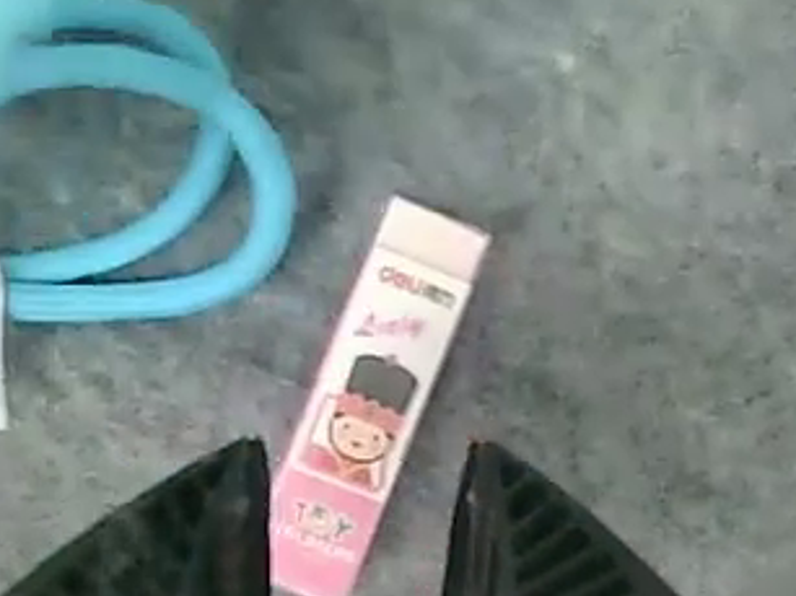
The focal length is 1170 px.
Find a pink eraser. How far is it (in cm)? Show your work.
Position in the image: (385, 353)
Endpoints: (291, 592), (439, 216)
Apparent span = sqrt((439 - 291)^2 + (592 - 216)^2) = 404 px
Physical span ≈ 5.9 cm
Distance = focal length * physical span / apparent span = 1170 * 5.9 / 404 = 17.1 cm
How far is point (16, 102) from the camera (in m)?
0.179
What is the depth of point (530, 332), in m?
0.183
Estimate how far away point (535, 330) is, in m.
0.183
